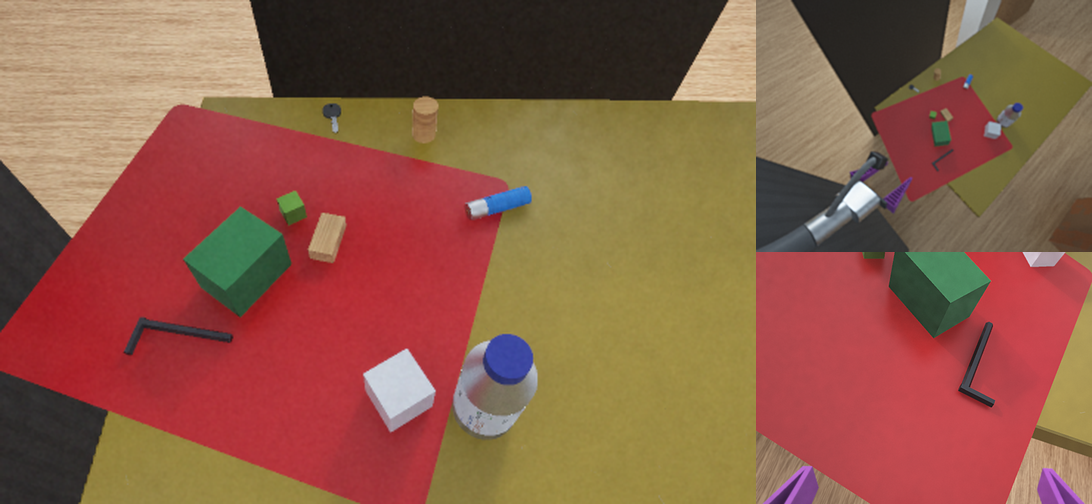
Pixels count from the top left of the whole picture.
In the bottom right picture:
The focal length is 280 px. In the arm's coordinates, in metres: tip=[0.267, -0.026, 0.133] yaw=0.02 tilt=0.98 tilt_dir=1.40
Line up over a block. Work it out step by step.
Block: pixel (937, 287)
Spot straight below the gripper: (888, 497)
Offset right in the picture ≈ 0.021 m
Offset up in the picture ≈ 0.159 m
Picture right, in the arm's axes = (cos(yaw), sin(yaw)) = (cos(0.02), sin(0.02)) = (1.000, 0.020)
Picture up, in the arm's axes = (-sin(yaw), cos(yaw)) = (-0.020, 1.000)
Move = offset right × picture right + offset up × picture up = 0.021 × (1.000, 0.020) + 0.159 × (-0.020, 1.000) = (0.018, 0.159) m
Target = tip + move = (0.267, -0.026) + (0.018, 0.159) = (0.285, 0.133) m
Length of the move = √(0.018² + 0.159²) = 0.160 m
Lined up before moving (within 0.02 m)? 0.160 ≥ 0.02, so no
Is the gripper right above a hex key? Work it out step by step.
Hex key: pixel (973, 367)
Spot straight below the gripper: (888, 497)
Offset right in the picture ≈ 0.069 m
Offset up in the picture ≈ 0.115 m
Picture right, in the arm's axes = (cos(yaw), sin(yaw)) = (cos(0.02), sin(0.02)) = (1.000, 0.020)
Picture up, in the arm's axes = (-sin(yaw), cos(yaw)) = (-0.020, 1.000)
Move = offset right × picture right + offset up × picture up = 0.069 × (1.000, 0.020) + 0.115 × (-0.020, 1.000) = (0.067, 0.116) m
Target = tip + move = (0.267, -0.026) + (0.067, 0.116) = (0.334, 0.090) m
Length of the move = √(0.067² + 0.116²) = 0.134 m
Lined up (within 0.02 m)? 0.134 ≥ 0.02, so no
